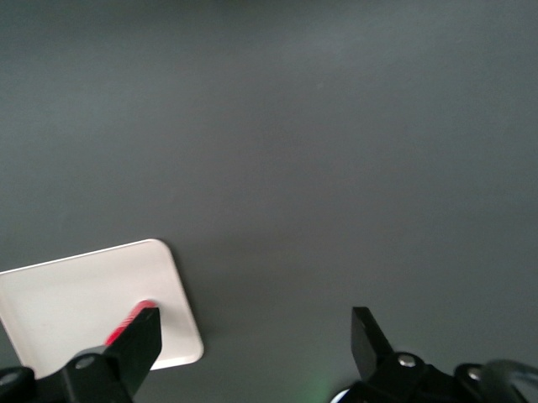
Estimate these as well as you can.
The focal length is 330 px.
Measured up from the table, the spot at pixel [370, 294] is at 0.0 cm.
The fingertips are 40.3 cm off the table.
